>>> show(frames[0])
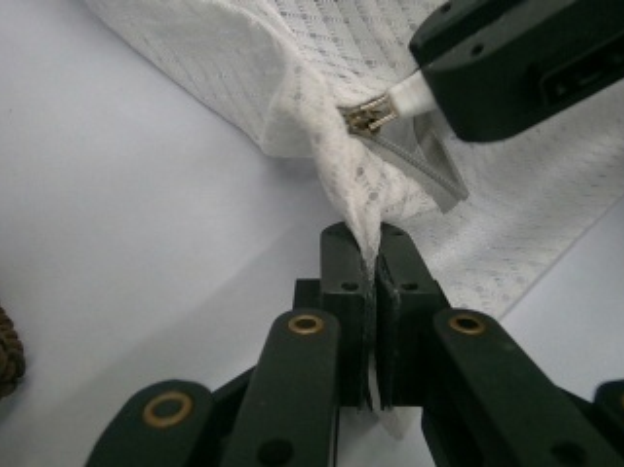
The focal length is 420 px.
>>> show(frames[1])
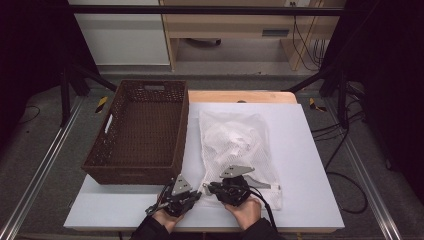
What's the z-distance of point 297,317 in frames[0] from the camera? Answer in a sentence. I'd say 2.7 in.
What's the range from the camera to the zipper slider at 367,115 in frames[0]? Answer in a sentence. I'd estimate 3.7 in.
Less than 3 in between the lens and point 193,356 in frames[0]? No.
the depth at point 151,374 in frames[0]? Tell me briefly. Somewhere near 3.8 in.
